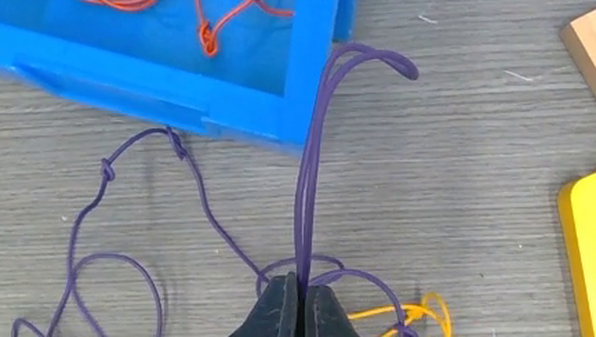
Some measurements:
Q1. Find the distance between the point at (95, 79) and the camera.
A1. 21.8 centimetres.

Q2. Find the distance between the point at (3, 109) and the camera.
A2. 27.7 centimetres.

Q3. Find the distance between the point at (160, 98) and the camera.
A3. 21.6 centimetres.

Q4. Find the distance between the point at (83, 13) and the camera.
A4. 27.8 centimetres.

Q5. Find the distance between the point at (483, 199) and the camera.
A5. 25.8 centimetres.

